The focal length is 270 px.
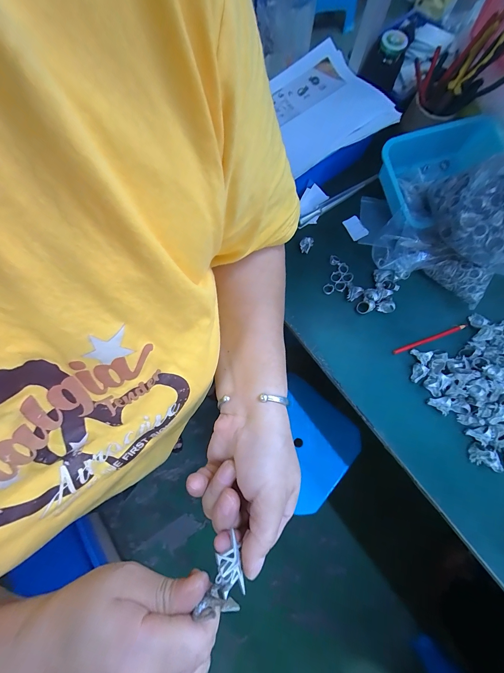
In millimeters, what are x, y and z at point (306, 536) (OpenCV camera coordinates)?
(217, 794, 1066)

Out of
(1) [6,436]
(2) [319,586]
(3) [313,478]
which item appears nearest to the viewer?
(1) [6,436]

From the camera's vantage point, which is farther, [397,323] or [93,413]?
[397,323]

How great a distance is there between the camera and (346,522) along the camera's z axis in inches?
43.19

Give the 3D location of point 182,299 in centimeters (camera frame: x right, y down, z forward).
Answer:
(-3.6, -1.9, 13.9)

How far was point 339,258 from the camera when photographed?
23.18 inches

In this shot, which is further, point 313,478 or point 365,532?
point 365,532

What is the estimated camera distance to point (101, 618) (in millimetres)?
150

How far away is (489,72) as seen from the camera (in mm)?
480

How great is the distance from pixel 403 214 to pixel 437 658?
1421 mm

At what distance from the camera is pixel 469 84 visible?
1.629 feet

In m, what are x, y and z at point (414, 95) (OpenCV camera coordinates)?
(0.361, -0.533, 0.592)

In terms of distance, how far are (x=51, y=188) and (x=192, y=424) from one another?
1.19 meters

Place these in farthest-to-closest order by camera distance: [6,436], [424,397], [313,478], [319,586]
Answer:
[319,586]
[313,478]
[424,397]
[6,436]

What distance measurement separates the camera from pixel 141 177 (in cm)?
10.2

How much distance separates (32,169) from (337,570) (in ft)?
4.57

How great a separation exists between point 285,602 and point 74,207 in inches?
56.08

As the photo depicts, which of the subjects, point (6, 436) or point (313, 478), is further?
point (313, 478)

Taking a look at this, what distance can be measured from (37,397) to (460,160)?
2.837ft

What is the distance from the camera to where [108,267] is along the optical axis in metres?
0.11

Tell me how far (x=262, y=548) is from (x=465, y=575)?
1208 mm

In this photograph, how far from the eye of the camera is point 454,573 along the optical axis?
909 mm

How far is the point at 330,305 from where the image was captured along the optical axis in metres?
0.57
